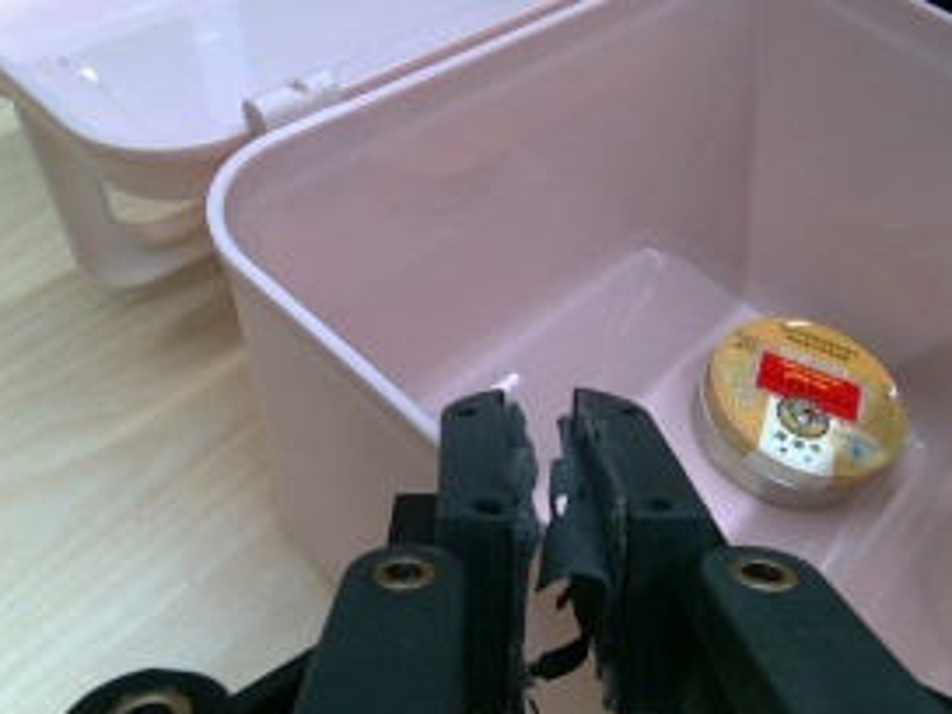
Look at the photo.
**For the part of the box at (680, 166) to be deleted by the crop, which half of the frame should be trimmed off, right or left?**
Right.

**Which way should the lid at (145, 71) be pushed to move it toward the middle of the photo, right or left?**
Right.

